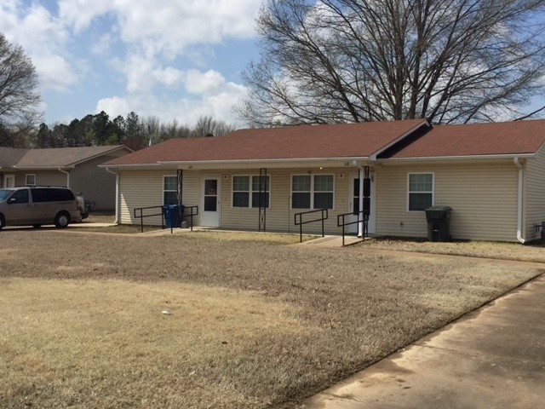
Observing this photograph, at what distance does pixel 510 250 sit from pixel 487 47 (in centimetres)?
1849

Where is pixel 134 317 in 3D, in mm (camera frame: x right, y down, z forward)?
(-1608, 1319, 6527)

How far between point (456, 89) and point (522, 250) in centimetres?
1827

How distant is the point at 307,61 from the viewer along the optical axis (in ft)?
107

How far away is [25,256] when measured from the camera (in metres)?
12.5

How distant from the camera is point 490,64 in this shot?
1185 inches

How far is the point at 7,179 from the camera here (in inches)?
1407

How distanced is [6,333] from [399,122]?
18774 millimetres

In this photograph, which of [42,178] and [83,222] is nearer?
[83,222]

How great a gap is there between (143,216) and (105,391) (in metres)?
19.5

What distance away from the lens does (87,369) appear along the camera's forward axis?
470 cm

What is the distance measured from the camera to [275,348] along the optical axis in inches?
217

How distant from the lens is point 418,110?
33.2 metres

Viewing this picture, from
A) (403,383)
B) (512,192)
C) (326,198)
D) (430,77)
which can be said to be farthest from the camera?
(430,77)

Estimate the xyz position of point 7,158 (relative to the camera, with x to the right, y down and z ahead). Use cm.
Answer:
(-1691, -290, 3559)

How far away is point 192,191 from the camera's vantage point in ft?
74.2

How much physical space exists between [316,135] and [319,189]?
10.8 feet

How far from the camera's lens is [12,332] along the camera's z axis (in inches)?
226

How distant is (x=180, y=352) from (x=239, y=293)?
312 centimetres

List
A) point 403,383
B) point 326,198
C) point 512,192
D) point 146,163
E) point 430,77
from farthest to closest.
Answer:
point 430,77
point 146,163
point 326,198
point 512,192
point 403,383

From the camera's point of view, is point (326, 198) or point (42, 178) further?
point (42, 178)

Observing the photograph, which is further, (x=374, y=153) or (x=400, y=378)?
(x=374, y=153)

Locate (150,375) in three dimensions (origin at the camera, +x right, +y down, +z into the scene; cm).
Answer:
(-101, 141, 462)
